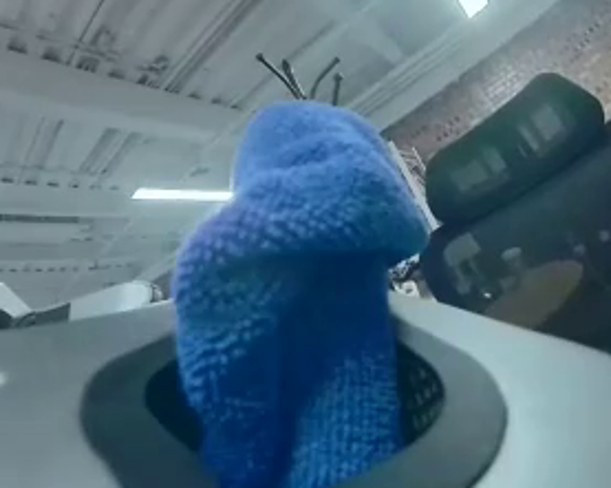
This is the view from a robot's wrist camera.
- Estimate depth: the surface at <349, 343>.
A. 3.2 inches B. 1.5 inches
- A
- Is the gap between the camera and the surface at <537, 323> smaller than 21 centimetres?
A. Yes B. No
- B
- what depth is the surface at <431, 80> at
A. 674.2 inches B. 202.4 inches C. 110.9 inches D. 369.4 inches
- C
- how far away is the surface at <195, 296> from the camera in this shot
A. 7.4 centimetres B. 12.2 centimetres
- A
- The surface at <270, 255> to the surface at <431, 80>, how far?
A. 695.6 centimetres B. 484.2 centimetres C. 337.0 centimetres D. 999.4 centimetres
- C
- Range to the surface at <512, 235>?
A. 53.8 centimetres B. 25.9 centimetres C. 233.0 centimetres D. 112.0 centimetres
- A
